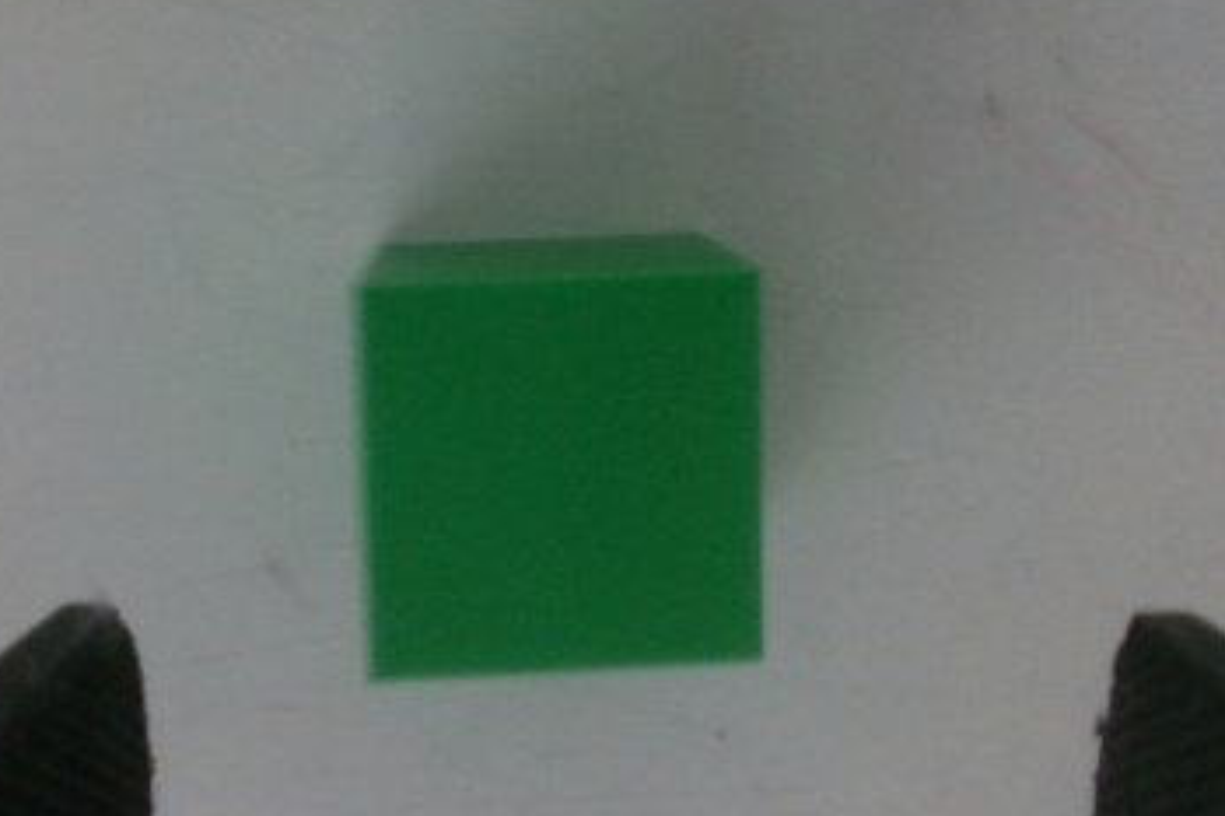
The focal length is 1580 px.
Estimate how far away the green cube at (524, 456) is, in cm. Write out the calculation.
True span ≈ 5.1 cm
Edges: (362, 463), (761, 446)
Span in pixels = √((761 − 362)² + (463 − 446)²) = 399 px
Depth = focal length × true span / span in pixels = 1580 × 5.1 / 399 = 20.2 cm
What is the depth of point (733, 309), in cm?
20.0
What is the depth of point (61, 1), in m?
0.236
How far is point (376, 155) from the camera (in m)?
0.241
